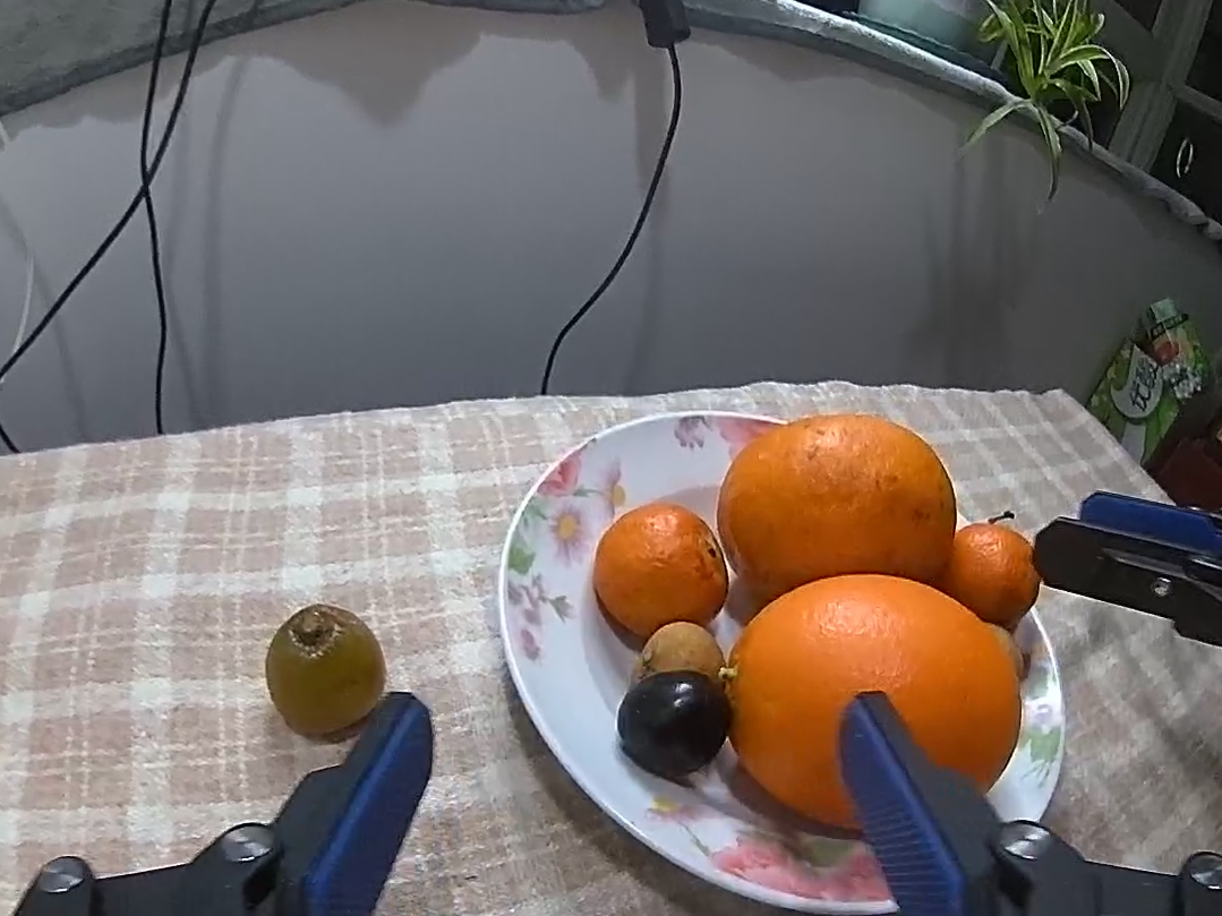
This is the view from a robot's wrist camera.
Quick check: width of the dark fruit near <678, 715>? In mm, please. 26
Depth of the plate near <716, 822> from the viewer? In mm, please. 150
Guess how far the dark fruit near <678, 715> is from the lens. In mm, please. 151
